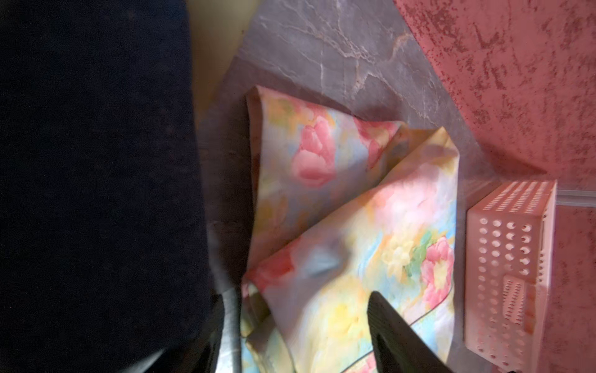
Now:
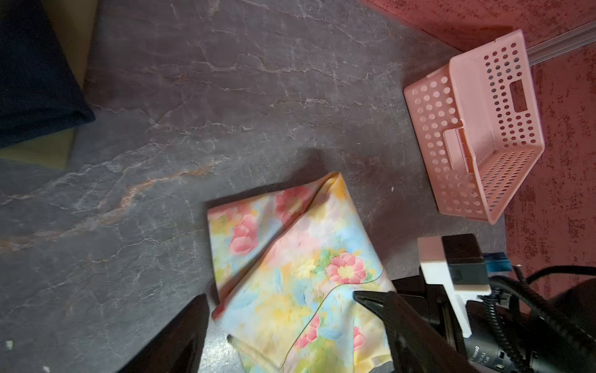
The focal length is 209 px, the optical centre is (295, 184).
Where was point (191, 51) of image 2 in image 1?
hidden
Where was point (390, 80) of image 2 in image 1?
[460, 198]
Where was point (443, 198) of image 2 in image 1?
[475, 334]
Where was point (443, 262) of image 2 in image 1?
out of view
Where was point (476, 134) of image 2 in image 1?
hidden
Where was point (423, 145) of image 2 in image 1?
[471, 274]
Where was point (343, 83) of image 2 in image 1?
hidden
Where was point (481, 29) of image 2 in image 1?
[523, 164]
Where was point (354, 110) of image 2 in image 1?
hidden
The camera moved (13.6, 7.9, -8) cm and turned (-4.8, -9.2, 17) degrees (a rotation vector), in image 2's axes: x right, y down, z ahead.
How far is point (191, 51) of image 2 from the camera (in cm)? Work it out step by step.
Same point in image 1: hidden, so can't triangulate
Depth ≈ 21.2 cm
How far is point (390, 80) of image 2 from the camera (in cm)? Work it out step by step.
Same point in image 1: (460, 198)
Lens distortion: small, but non-square pixels can throw off triangulation
Depth ≈ 36.0 cm
